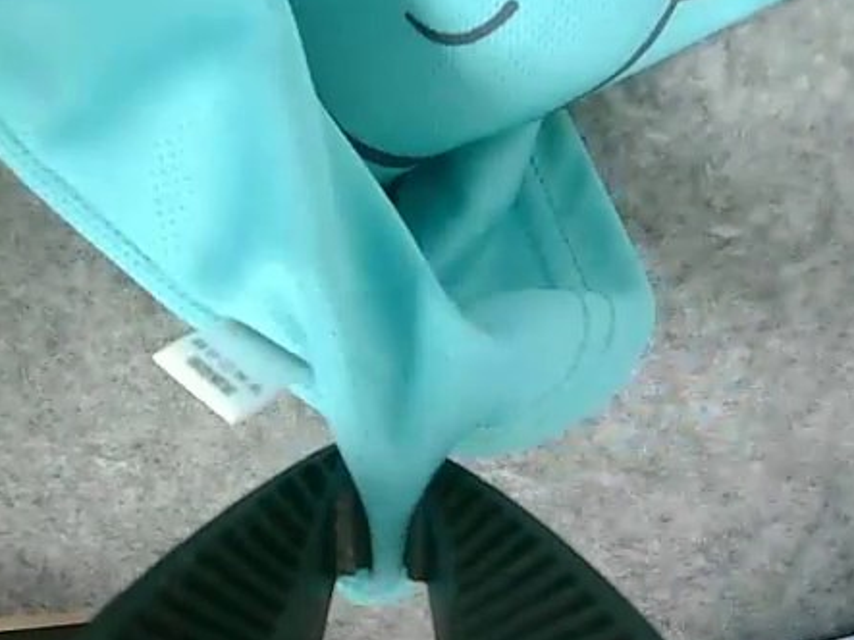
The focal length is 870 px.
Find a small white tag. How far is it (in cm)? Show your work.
Location: (230, 390)
Endpoints: (161, 350), (264, 406)
Span in the image = sqrt((264 - 161)^2 + (406 - 350)^2) = 117 px
Physical span: about 2.9 cm
Distance from the camera = focal length * physical span / span in the image = 870 * 2.9 / 117 = 21.6 cm
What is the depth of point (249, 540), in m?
0.106
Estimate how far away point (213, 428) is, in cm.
22.7
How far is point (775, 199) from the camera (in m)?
0.194
